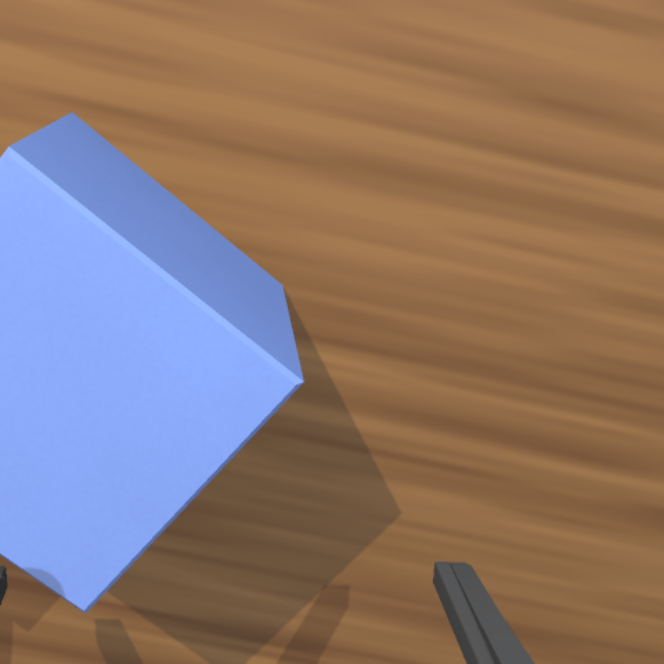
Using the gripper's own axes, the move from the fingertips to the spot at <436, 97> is one inch right, three inches up and one inch forward.
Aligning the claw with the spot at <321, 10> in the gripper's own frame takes one inch right and three inches up.
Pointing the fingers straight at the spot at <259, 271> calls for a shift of zero inches right and two inches up.
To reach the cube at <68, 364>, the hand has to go left.
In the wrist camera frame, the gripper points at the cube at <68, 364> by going up.
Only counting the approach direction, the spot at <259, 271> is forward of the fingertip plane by one inch.
